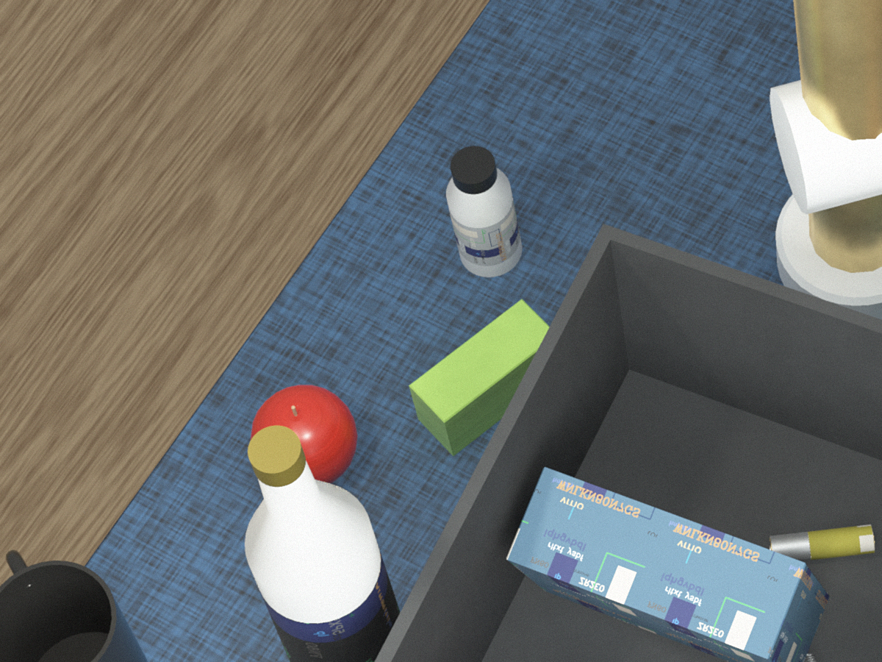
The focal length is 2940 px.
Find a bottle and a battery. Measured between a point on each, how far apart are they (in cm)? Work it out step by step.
Bottle: pixel (315, 559), depth ~ 170.0 cm
Battery: pixel (825, 543), depth ~ 187.4 cm
Gap across the image ~ 31.7 cm
Depth gap = 187.4 - 170.0 = 17.4 cm
Straight-line distance = sqrt(gap across the image**2 + depth gap**2) = sqrt(31.7**2 + 17.4**2) = 36.2 cm
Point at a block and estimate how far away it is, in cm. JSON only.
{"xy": [478, 378], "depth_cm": 193.2}
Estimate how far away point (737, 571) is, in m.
1.760
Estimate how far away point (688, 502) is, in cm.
192.0
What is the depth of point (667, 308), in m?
1.875
